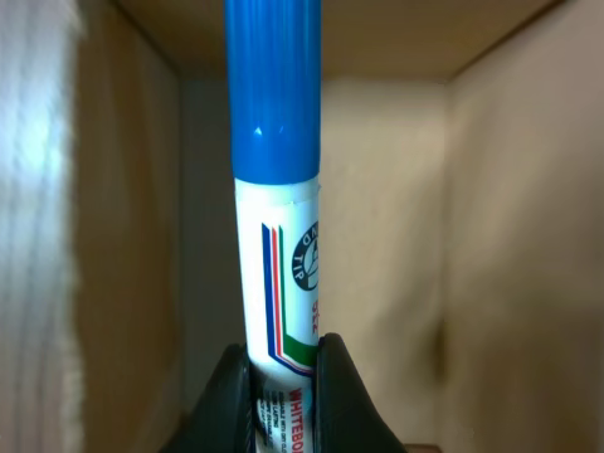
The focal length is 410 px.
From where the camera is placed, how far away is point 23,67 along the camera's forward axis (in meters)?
0.186

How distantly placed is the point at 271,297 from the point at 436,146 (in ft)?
0.485

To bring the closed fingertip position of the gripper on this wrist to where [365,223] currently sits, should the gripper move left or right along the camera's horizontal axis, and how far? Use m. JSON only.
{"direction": "right", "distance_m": 0.035}

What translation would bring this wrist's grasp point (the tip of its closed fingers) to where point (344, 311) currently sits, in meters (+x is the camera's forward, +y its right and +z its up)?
(0.104, 0.026, -0.007)

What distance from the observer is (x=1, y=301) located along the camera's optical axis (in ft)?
0.635

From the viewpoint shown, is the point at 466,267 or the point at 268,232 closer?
the point at 268,232

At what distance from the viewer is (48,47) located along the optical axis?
18.7 cm

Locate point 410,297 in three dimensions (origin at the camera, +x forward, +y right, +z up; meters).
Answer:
(0.199, 0.052, -0.034)

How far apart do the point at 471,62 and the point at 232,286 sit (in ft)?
0.494

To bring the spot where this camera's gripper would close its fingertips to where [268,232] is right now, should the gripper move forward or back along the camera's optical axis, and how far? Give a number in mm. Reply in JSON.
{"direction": "back", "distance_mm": 25}

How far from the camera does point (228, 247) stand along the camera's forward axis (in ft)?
0.637

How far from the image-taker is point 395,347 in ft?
0.660

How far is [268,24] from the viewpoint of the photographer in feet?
0.199

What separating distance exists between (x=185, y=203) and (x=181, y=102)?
0.048 metres

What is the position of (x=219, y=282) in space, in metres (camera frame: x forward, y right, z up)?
(0.196, -0.040, -0.027)

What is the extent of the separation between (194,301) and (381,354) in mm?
94

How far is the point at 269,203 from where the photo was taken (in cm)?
6.8

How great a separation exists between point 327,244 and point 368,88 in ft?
0.248

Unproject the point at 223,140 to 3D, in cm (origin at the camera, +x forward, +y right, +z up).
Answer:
(19.1, -3.7, 4.1)

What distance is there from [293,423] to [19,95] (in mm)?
206

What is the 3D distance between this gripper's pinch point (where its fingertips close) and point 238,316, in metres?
0.106

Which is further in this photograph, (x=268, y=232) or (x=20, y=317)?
(x=20, y=317)

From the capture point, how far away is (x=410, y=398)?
8.02 inches

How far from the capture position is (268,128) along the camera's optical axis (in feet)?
0.213
